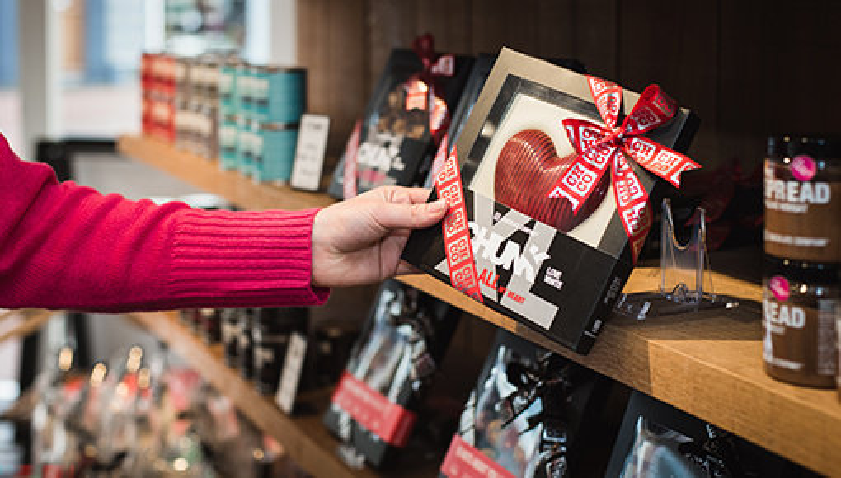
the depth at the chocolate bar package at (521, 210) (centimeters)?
Estimated at 108.2 centimeters.
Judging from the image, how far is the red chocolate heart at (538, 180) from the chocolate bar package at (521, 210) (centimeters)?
Close to 2.6 centimeters.
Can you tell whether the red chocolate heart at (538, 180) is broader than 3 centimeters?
Yes
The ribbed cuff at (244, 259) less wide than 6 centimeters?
No
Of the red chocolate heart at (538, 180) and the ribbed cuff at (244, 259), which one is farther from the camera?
The ribbed cuff is deeper.
